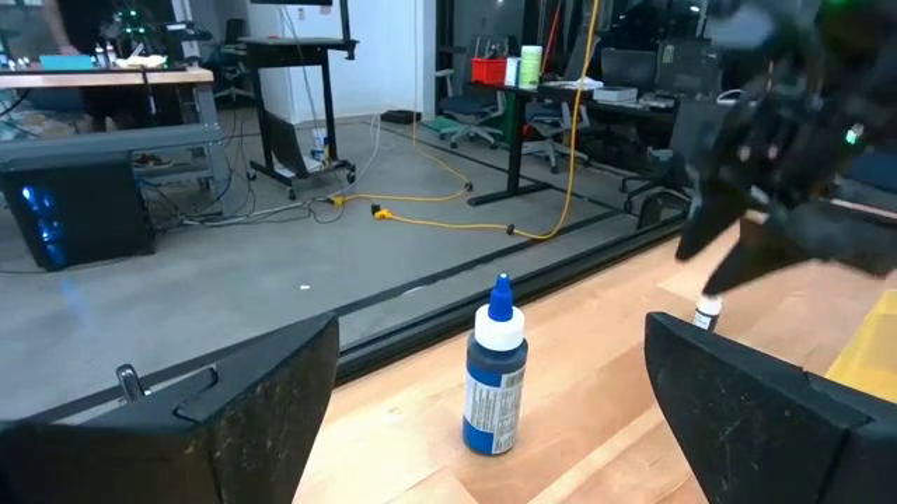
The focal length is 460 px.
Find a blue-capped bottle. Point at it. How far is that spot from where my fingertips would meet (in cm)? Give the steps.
Where the fingertips would meet: pixel (494, 336), depth ~ 11.0 cm
Blue-capped bottle: pixel (496, 343), depth ~ 24.4 cm
Ahead = object depth - fingertip depth = 24.4 - 11.0 = 13.4 cm
Right of the fingertips ~ 1.4 cm
Down from the fingertips ~ 2.7 cm
Distance = sqrt(ahead**2 + right**2 + down**2) = sqrt(13.4**2 + 1.4**2 + 2.7**2) = 13.7 cm
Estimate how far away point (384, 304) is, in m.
1.877
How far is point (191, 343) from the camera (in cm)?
162.4
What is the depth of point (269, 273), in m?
2.083
